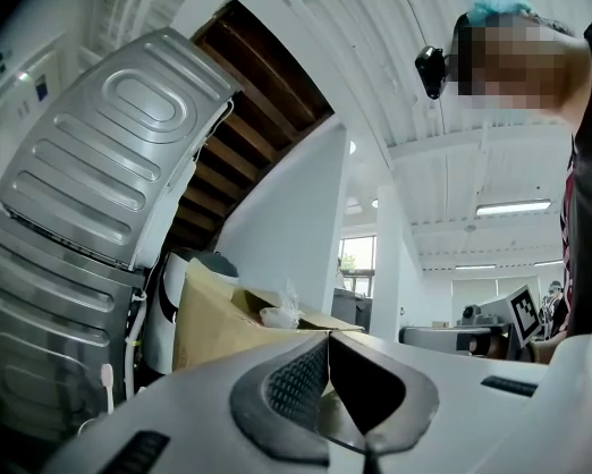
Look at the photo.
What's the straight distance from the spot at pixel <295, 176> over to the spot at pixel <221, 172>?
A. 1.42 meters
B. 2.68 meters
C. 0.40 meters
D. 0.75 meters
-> D.
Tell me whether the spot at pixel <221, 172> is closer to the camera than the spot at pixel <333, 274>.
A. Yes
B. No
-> B.
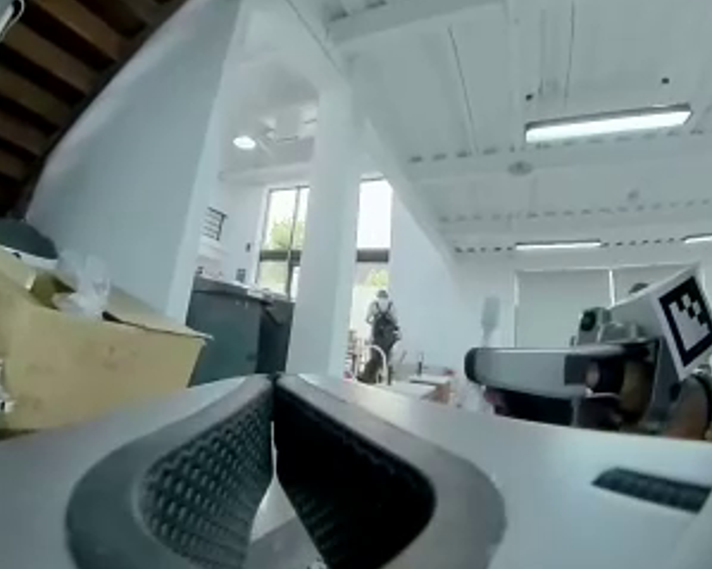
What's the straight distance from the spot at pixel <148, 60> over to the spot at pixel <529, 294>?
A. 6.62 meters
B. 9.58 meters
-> A.
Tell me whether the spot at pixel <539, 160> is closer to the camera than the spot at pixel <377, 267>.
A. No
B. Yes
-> B.
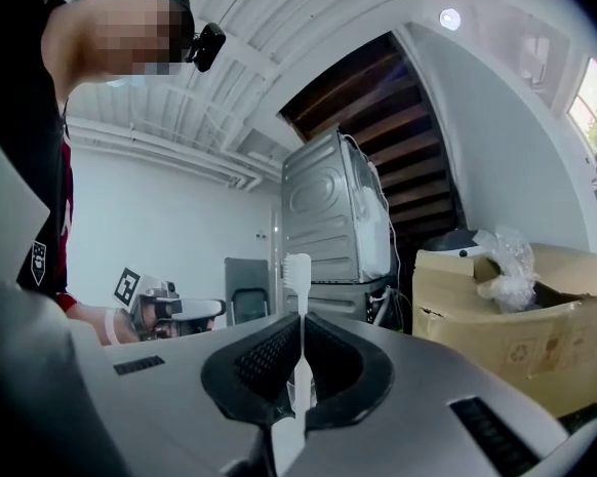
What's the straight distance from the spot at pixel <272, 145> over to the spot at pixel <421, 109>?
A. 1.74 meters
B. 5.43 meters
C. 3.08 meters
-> A.
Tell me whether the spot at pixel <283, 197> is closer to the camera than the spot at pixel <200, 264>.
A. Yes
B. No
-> A.
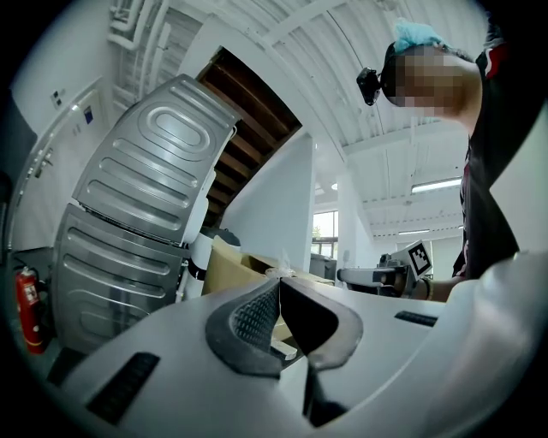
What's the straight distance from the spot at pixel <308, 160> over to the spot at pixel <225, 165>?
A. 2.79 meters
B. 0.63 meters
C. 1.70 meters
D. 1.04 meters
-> D.
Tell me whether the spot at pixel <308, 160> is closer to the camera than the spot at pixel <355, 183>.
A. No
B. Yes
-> B.
